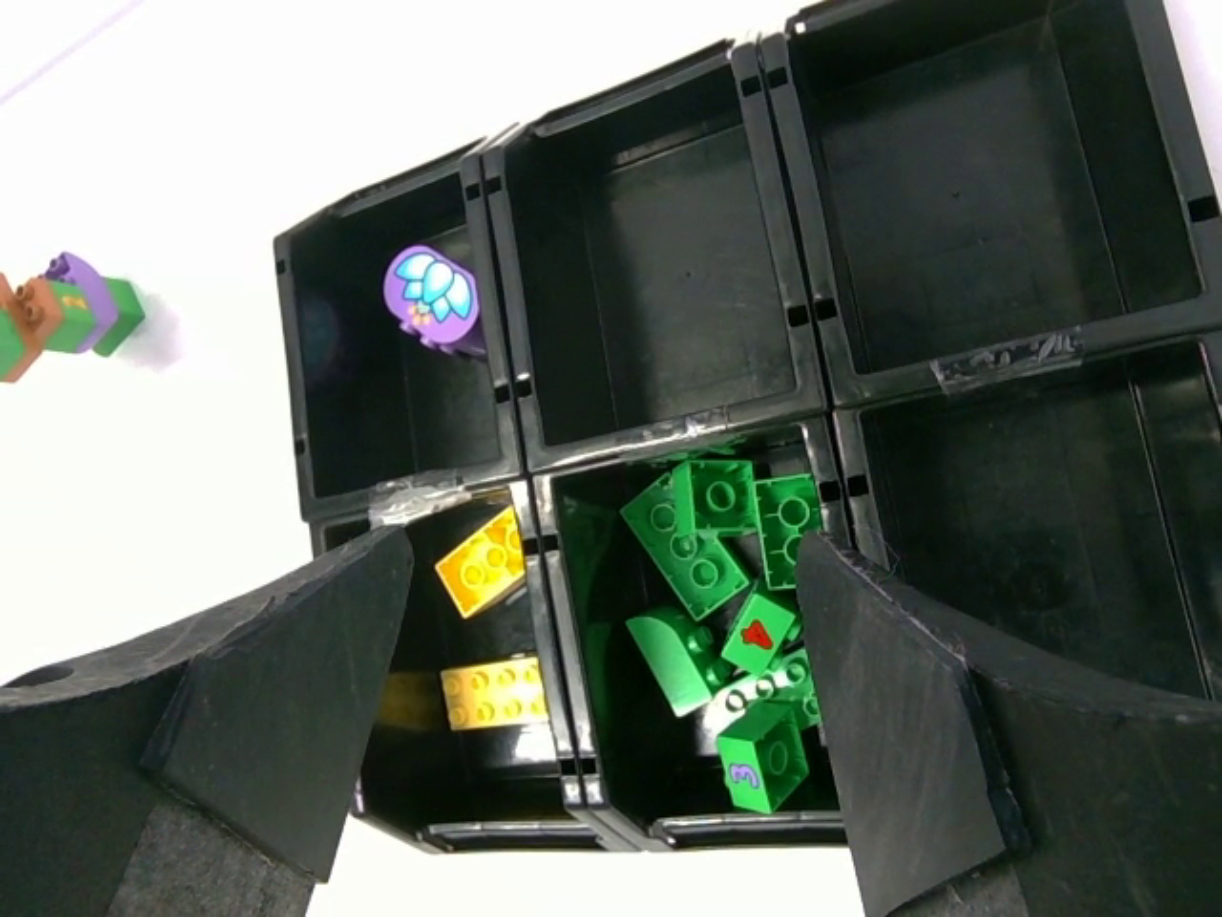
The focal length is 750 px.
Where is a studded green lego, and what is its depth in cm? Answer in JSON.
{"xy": [697, 564], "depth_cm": 33.9}
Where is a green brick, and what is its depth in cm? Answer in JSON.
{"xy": [715, 495], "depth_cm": 33.0}
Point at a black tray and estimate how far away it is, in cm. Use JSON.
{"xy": [999, 176], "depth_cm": 31.0}
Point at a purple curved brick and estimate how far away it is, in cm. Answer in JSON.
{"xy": [65, 268], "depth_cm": 47.4}
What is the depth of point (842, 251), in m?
0.318
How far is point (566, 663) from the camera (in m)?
0.296
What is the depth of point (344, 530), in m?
0.342
